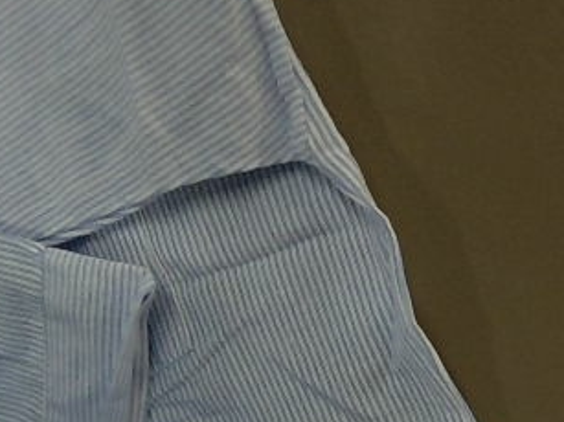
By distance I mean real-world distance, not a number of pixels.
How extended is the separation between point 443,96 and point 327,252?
60 mm

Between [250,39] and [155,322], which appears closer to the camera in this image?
[250,39]

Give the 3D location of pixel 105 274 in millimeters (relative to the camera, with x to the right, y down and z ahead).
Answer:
(-61, 22, 291)

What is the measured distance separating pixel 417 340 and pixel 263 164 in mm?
74

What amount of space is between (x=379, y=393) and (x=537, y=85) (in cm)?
10.7

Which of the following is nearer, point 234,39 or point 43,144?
point 234,39

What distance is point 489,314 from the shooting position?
0.262 m

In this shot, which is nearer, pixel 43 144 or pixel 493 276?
pixel 493 276

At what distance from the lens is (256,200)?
272mm

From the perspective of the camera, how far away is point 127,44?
27.1 cm

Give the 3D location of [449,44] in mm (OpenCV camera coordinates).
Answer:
(48, -48, 248)

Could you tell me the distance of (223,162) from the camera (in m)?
0.272

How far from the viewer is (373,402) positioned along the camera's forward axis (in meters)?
0.275

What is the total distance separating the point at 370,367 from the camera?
271mm

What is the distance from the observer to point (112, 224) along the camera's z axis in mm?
288

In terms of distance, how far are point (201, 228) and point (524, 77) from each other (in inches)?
4.34

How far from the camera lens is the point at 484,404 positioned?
0.268m

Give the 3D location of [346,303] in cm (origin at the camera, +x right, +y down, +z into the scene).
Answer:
(2.1, 3.0, 27.1)

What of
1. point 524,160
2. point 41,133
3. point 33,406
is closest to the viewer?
point 524,160

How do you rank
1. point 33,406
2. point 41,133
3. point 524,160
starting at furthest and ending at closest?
point 33,406, point 41,133, point 524,160

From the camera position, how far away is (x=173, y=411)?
29.7cm

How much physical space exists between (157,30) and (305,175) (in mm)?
65

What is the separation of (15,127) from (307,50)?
10.4 centimetres
